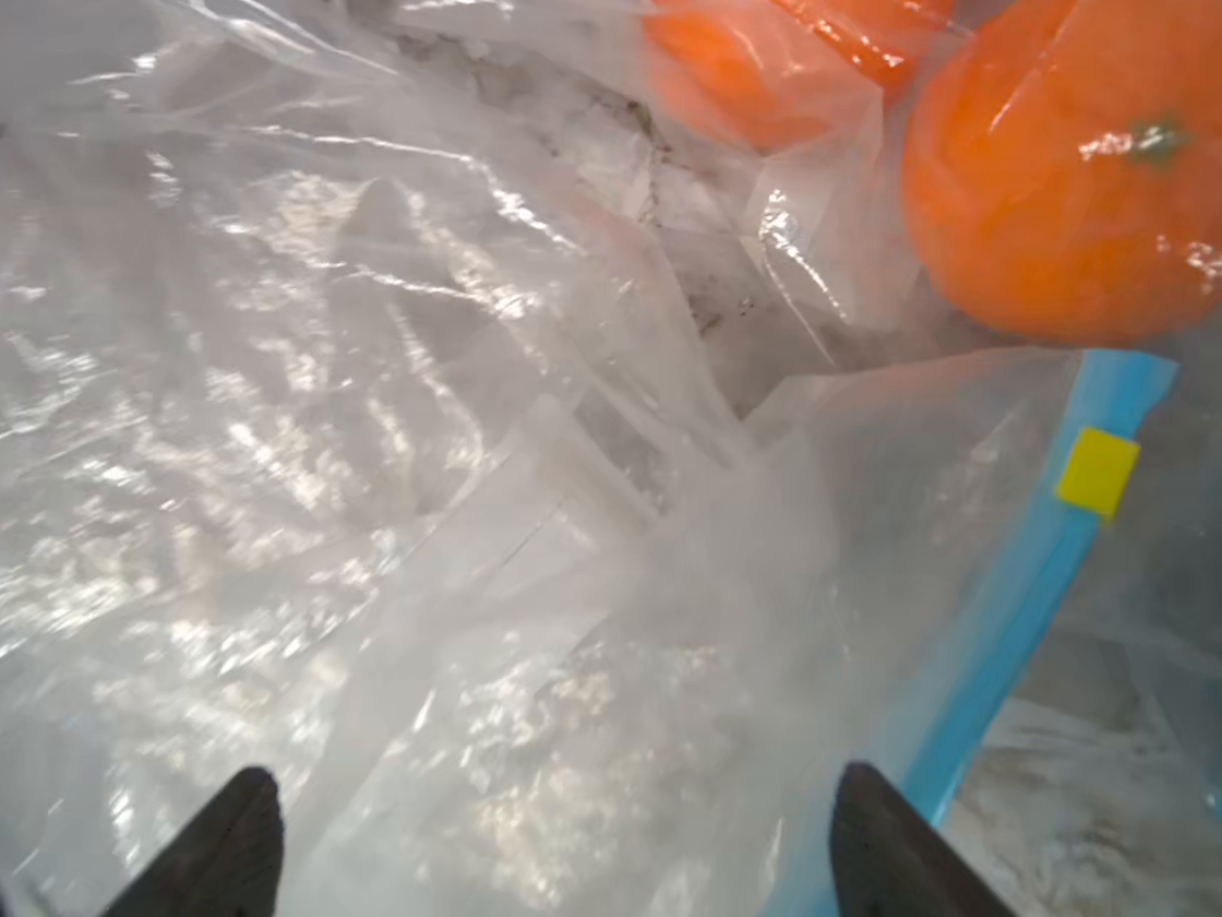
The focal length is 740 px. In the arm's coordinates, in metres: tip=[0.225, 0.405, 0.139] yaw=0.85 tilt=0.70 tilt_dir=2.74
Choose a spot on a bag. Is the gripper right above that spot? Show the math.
Bag: pixel (316, 418)
Where the gripper would land: (667, 663)
Gap right in the image ≈ -0.115 m
Gap up in the image ≈ 0.068 m
Image right, in the arm's axes = (cos(yaw), sin(yaw)) = (cos(0.85), sin(0.85)) = (0.660, 0.751)
Image up, in the arm's axes = (-sin(yaw), cos(yaw)) = (-0.751, 0.660)
Move = gap right × image right + gap up × image up = -0.115 × (0.660, 0.751) + 0.068 × (-0.751, 0.660) = (-0.127, -0.041) m
New position = tip + move = (0.225, 0.405) + (-0.127, -0.041) = (0.098, 0.364) m
Distance to move = √((-0.127)² + (-0.041)²) = 0.133 m
Lined up (within 0.02 m)? 0.133 ≥ 0.02, so no
